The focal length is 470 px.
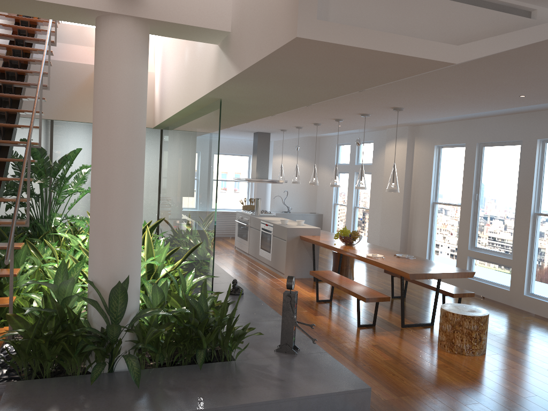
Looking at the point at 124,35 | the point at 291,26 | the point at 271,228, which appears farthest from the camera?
the point at 271,228

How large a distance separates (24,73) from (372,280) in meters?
5.81

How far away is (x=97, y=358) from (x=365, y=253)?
3984 mm

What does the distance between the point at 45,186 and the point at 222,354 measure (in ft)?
11.2

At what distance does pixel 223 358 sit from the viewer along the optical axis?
337 centimetres

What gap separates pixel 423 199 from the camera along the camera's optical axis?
28.0ft

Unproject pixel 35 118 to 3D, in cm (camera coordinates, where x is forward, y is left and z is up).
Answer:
(660, 332, 121)

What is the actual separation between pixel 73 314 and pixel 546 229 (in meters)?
5.92

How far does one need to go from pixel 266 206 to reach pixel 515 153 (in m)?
6.75

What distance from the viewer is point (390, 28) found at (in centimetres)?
238

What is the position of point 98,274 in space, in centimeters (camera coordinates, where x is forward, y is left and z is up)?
(297, 110, -43)

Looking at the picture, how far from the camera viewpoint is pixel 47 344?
2849 millimetres

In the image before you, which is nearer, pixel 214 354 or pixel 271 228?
pixel 214 354

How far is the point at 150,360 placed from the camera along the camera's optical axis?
3.29 meters

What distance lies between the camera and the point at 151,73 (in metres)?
7.05

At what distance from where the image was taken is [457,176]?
7.91 meters

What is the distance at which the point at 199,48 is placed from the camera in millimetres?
4011

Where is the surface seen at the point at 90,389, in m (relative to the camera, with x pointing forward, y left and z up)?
(2.74, 1.06, -1.06)

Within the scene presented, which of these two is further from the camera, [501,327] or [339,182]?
[339,182]

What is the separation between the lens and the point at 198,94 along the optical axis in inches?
158

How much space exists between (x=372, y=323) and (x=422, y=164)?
4.09 meters

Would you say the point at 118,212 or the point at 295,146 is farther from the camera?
the point at 295,146

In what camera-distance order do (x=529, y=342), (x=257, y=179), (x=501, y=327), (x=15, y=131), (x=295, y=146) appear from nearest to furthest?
(x=15, y=131), (x=529, y=342), (x=501, y=327), (x=257, y=179), (x=295, y=146)
